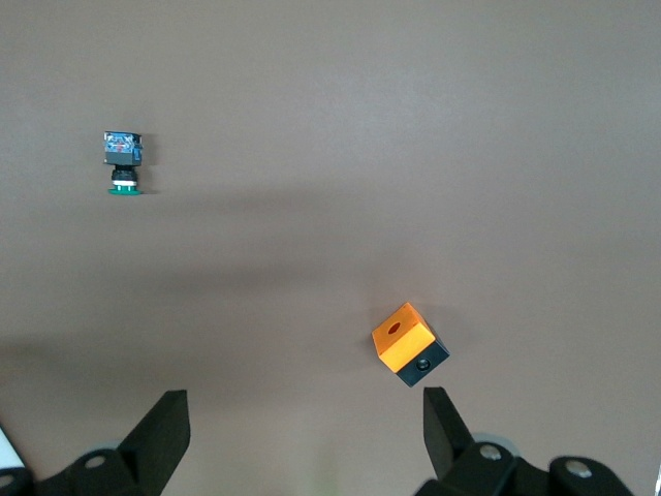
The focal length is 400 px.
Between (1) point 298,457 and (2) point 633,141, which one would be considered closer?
(2) point 633,141

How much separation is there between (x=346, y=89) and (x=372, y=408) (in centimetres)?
47.2

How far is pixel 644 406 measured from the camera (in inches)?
25.26

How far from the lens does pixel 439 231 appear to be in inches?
22.13

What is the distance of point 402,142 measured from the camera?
1.743ft

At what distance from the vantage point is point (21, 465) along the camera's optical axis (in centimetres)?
61.8

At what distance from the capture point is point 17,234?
54.3 centimetres

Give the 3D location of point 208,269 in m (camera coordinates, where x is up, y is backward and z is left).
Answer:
(-0.028, -0.564, 0.176)

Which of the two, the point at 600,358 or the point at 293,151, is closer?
the point at 293,151

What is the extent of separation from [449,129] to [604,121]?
211 millimetres

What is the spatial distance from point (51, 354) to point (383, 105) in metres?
0.597

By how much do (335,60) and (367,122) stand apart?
3.40 inches

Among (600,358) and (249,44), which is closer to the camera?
(249,44)

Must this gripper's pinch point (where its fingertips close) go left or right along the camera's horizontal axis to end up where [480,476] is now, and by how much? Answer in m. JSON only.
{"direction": "right", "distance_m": 0.046}

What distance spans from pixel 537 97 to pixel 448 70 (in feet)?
0.410

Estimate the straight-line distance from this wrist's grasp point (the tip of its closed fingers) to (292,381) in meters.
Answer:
0.472

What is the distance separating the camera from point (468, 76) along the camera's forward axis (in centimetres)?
51.4

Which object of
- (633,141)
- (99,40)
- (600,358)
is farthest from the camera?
(600,358)

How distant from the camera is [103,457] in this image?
10.5 cm

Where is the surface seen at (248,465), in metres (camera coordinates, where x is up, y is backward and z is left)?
(-0.351, -0.646, 0.138)

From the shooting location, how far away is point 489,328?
0.600 metres

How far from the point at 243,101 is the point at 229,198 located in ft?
0.418

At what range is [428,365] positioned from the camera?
1.738ft

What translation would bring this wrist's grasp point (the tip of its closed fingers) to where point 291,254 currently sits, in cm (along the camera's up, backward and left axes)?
(5.3, -40.0, 4.7)

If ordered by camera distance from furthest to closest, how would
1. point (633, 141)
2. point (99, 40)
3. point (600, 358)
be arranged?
point (600, 358) > point (633, 141) > point (99, 40)

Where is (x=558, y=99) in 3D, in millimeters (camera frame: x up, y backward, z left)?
(198, -524, -298)

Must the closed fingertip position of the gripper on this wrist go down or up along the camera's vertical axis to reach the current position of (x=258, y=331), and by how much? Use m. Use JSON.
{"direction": "down", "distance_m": 0.060}
